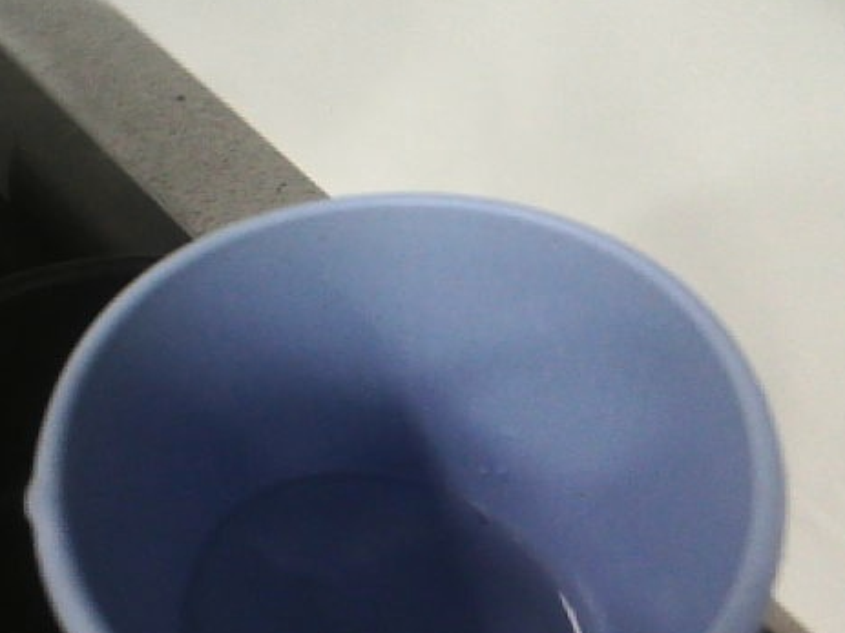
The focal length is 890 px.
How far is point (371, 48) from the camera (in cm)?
46.2
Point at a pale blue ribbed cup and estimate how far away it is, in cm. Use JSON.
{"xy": [480, 349], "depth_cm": 15.1}
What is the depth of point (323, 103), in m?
0.505
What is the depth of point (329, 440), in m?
0.162
